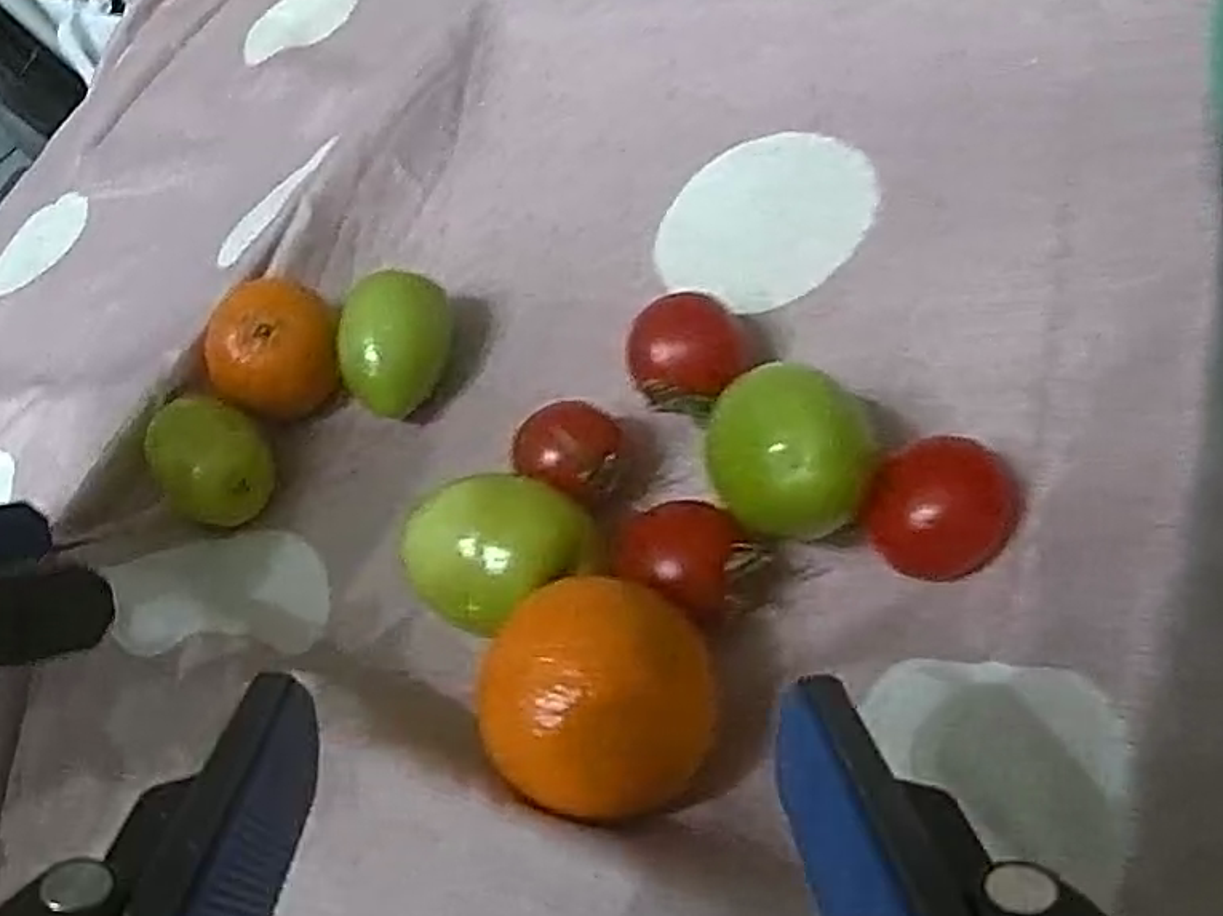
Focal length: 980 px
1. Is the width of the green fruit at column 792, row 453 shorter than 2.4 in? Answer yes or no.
yes
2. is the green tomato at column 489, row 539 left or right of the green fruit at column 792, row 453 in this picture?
left
